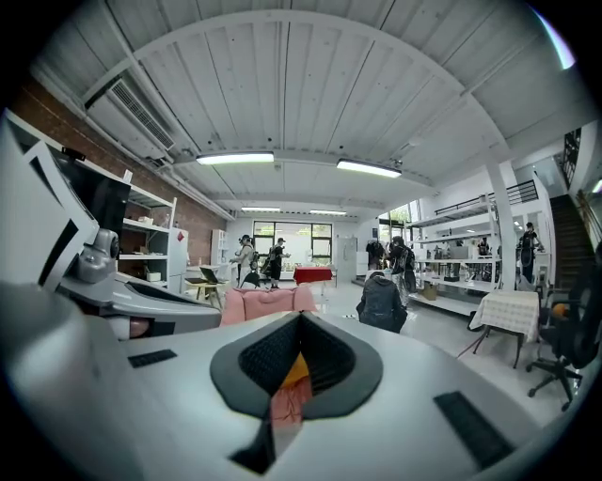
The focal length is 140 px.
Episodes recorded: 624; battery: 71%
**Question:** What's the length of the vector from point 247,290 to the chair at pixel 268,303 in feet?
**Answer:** 0.6

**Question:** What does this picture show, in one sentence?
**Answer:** It shows a wide fisheye view from a gripper of a workshop-like room with people, shelving, covered tables and robot-like equipment on the left.

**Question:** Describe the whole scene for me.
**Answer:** This is a fisheye view of a large, bright indoor room with a white ribbed ceiling, strip lights and windows at the far end. Several people are standing around, and one person in dark clothing is low down near the middle with their back to the camera. There are white shelves on both sides, a table with a red cover, a table with a light checked cloth and a black office chair on the right.

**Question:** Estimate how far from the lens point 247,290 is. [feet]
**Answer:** 3.3

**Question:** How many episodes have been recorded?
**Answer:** 624 episodes have been recorded.

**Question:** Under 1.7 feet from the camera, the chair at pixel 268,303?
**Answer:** Nope

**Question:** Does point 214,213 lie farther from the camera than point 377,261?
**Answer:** Nope

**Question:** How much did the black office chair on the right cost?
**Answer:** Can't tell from the photo.

